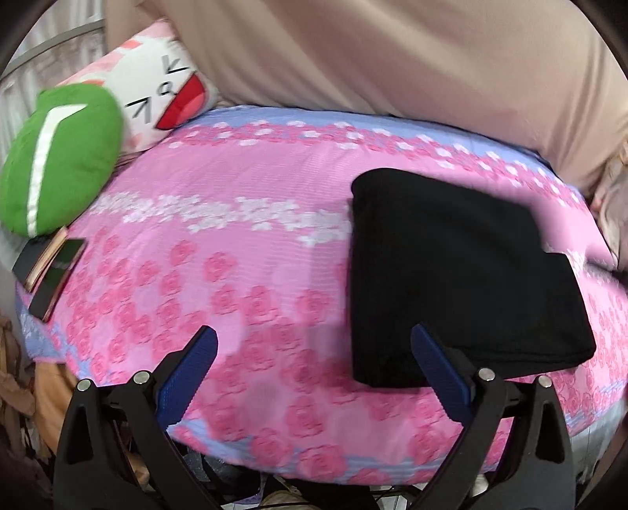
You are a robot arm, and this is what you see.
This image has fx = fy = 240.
The depth offset of pixel (448, 163) relative to pixel (347, 343) is 8.1 inches.
Pixel (448, 163) and pixel (214, 186) are 17.0 inches apart.
The distance from the camera to pixel (263, 221) is 11.3 inches.
The direct distance between pixel (263, 221) and pixel (347, 343) works out to 6.9 inches.
Of the pair pixel (188, 251) and pixel (188, 391), the one farther out is pixel (188, 251).
